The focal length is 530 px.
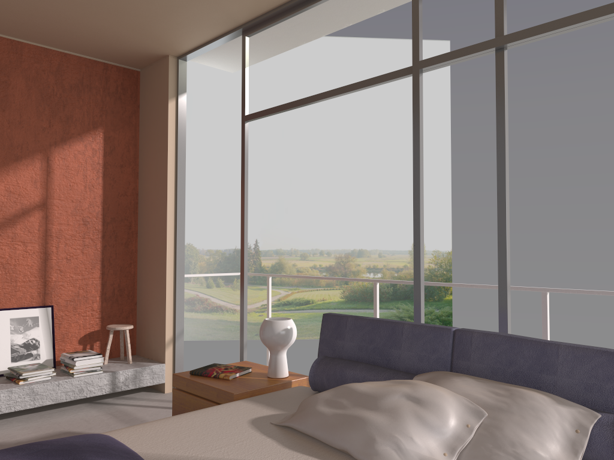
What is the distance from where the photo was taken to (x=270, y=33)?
178 inches

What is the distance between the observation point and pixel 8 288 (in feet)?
14.9

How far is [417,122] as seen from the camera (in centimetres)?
310

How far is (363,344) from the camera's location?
2778 mm

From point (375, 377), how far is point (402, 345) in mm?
231

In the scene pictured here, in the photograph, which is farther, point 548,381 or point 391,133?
point 391,133

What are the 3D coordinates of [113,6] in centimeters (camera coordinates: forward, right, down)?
(402, -147, -169)

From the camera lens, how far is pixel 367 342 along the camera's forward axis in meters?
2.76

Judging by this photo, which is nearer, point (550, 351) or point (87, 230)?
point (550, 351)

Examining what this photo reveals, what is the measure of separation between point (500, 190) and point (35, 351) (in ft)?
13.2

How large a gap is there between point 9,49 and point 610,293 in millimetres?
4962

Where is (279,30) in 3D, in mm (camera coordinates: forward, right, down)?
(4464, -234, -1674)

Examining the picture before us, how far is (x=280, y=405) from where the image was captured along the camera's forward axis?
8.41 feet

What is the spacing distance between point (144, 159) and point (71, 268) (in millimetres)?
1258

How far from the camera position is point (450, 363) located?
242 cm

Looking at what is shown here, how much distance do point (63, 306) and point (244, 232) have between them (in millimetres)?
1911

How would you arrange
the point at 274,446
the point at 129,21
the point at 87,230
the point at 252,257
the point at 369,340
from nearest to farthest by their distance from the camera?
the point at 274,446
the point at 369,340
the point at 129,21
the point at 87,230
the point at 252,257

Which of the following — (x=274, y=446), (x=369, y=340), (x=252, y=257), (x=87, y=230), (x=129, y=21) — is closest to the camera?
(x=274, y=446)

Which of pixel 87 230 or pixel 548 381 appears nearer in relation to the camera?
pixel 548 381

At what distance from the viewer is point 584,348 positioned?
2.03m

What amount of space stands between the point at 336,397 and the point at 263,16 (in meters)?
3.10

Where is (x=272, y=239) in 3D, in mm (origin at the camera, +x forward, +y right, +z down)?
(21920, -1421, 383)

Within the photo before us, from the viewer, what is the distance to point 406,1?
3937mm
